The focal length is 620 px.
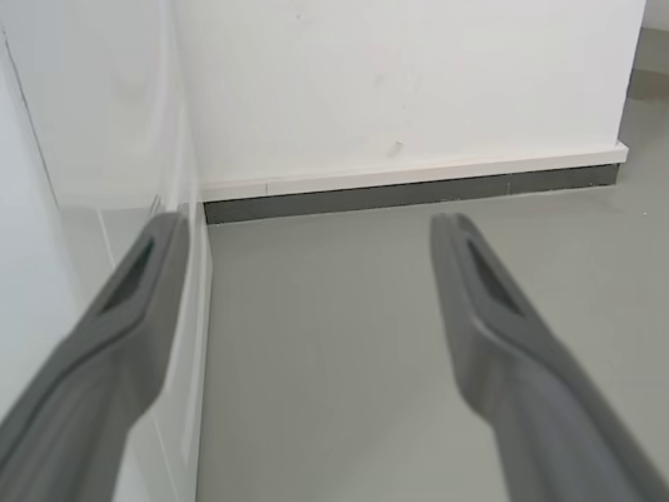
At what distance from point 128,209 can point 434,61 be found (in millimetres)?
600

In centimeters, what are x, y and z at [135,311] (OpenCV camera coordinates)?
(-2.8, 0.8, 8.6)

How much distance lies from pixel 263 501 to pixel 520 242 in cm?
54.7

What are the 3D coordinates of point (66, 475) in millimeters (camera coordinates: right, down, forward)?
(-30, 25, 69)

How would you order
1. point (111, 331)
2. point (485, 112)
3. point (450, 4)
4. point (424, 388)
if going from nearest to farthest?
1. point (111, 331)
2. point (424, 388)
3. point (450, 4)
4. point (485, 112)

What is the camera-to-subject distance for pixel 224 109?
36.22 inches

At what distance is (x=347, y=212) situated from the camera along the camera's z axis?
1045 mm

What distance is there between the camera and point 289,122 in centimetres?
93.9

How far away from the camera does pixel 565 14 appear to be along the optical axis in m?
0.873

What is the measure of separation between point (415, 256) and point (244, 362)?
0.310 meters

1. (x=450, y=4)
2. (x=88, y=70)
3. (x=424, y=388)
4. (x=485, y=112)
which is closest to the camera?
(x=88, y=70)

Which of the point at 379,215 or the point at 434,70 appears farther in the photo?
the point at 379,215

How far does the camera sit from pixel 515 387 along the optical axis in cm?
8.5

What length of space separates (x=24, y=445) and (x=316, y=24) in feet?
2.804

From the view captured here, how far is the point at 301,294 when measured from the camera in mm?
884

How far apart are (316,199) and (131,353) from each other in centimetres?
94.8

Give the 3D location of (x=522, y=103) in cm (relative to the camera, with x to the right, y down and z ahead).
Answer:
(28.6, -22.9, 95.0)

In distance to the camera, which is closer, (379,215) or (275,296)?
(275,296)

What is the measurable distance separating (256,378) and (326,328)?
11.8cm

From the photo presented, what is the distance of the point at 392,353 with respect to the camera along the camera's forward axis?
31.23 inches

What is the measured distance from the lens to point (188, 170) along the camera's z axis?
0.766 metres

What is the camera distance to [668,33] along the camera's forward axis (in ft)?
4.932

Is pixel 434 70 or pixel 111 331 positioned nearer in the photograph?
pixel 111 331
